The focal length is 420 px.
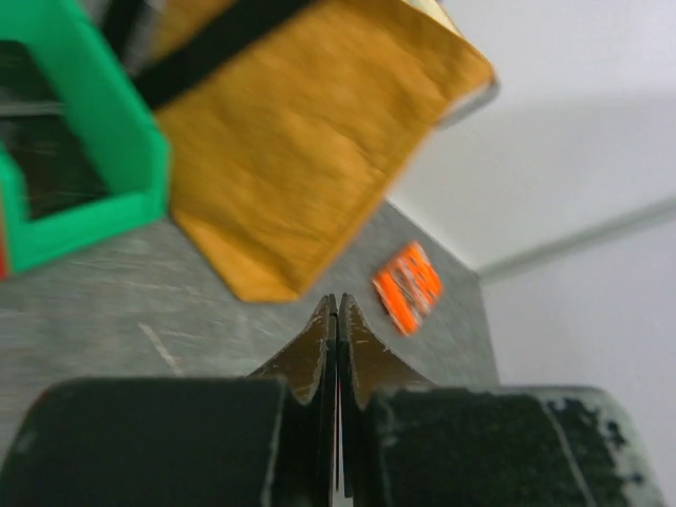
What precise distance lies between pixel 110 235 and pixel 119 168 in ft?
0.204

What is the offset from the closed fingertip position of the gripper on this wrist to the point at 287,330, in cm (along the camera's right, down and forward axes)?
(-6.0, 6.3, 30.5)

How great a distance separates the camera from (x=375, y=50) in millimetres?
295

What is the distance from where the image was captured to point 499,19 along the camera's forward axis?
1.749 feet

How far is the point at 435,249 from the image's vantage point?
867 millimetres

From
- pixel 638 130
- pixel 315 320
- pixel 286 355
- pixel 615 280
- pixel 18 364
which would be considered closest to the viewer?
pixel 286 355

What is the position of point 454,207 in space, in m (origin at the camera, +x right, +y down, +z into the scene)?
(0.223, -0.096, 0.837)

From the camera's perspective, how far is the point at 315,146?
33.5 cm

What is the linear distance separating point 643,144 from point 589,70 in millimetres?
214

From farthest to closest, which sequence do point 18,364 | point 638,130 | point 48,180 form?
point 638,130, point 48,180, point 18,364

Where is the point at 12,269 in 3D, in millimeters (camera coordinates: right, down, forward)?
(-204, 9, 251)

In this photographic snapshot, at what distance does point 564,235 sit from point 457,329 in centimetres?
35.6

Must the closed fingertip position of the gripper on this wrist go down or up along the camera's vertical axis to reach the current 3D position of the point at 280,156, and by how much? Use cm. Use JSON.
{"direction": "up", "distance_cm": 10.1}

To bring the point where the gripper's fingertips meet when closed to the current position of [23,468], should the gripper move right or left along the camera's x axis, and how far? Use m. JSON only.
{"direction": "left", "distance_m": 0.021}

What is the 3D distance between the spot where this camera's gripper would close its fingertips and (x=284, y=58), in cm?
22.5

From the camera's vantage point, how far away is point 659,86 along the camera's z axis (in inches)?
24.31

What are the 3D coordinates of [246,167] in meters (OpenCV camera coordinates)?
(-0.084, -0.075, 0.354)

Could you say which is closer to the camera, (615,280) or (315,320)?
(315,320)

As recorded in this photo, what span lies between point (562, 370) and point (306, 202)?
2.402 ft

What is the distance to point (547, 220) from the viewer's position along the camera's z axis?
0.885 meters

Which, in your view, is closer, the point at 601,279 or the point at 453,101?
the point at 453,101

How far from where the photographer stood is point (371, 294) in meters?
0.612

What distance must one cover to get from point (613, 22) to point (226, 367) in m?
0.638

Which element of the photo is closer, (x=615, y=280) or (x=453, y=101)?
(x=453, y=101)

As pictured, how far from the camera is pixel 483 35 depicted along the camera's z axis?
21.64 inches

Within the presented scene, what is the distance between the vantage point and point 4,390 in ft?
0.825

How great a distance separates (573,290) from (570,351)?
0.133 metres
